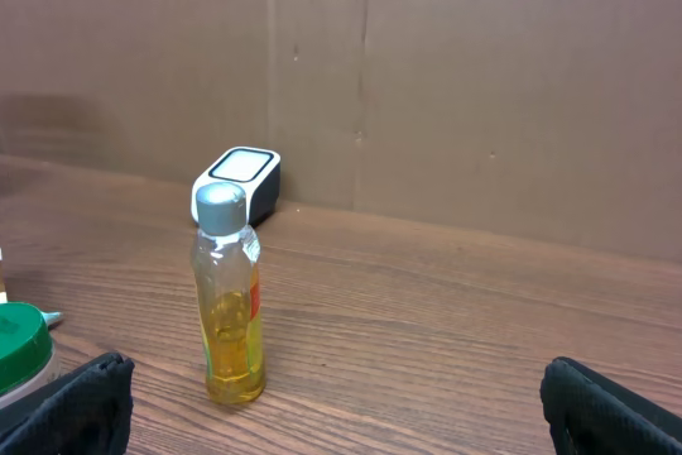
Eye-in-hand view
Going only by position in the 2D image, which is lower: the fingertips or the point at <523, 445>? the point at <523, 445>
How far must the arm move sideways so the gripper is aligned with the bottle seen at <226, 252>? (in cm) 7.8 cm to the left
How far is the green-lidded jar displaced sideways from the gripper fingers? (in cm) 19.6 cm to the left
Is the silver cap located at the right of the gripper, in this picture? no
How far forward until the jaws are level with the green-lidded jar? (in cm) about 10.4 cm
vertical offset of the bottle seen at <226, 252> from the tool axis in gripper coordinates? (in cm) 5.2 cm down
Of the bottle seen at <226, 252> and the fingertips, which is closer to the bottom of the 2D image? the fingertips
